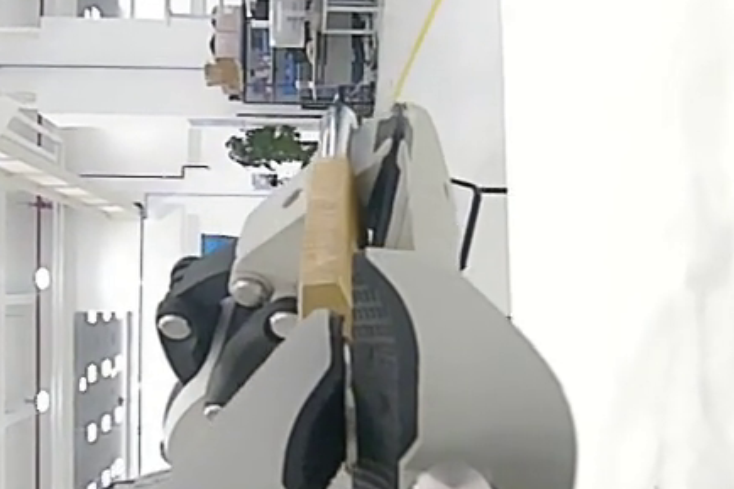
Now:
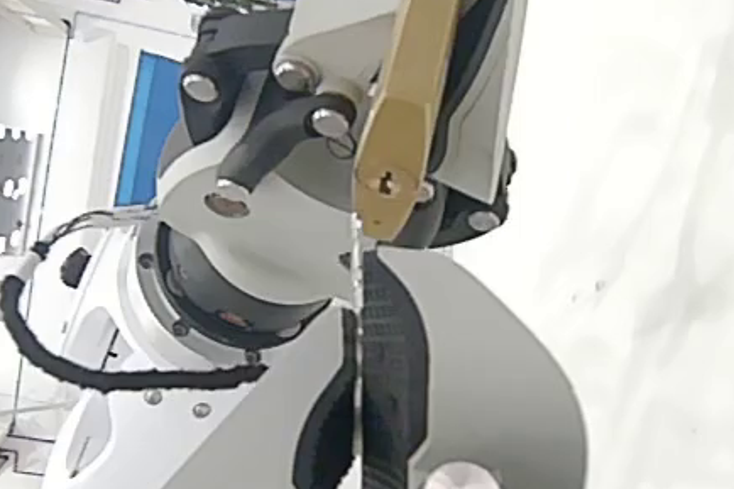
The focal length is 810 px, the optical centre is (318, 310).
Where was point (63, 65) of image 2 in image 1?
[140, 244]
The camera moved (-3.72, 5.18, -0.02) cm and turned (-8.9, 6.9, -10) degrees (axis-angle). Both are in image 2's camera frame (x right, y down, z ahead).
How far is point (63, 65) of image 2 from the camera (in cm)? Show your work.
Match in image 1: (140, 244)
Lens distortion: small
Without the rotation = (140, 244) rotated by (8.9, -6.9, 10) degrees = (55, 69)
Shift in x = 55 - 63 = -8 px, too small to triangulate
Depth by eye ≈ 665.6 cm
